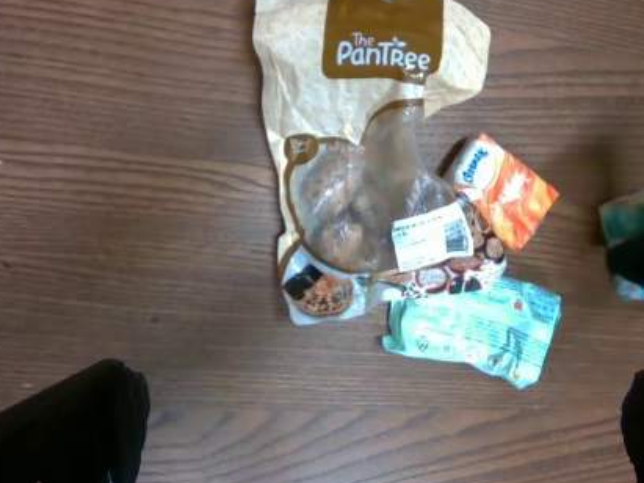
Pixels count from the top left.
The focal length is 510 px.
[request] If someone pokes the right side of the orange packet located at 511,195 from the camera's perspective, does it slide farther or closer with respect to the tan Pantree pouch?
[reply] closer
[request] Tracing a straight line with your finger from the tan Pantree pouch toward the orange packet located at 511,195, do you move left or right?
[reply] right
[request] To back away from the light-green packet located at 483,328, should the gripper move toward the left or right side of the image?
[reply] left
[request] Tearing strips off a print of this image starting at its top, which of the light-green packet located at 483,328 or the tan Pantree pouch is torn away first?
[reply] the tan Pantree pouch
